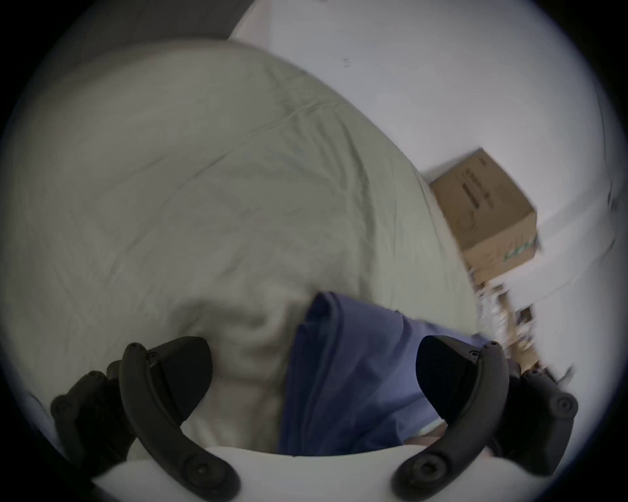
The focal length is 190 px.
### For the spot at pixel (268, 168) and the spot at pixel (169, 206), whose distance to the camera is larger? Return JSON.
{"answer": "spot at pixel (268, 168)"}

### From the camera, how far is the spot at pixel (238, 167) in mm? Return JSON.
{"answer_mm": 133}

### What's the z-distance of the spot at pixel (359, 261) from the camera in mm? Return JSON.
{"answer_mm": 168}

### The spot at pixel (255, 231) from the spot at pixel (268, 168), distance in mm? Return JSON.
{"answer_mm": 70}

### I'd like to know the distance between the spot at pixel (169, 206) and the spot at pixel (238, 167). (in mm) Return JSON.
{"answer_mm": 66}

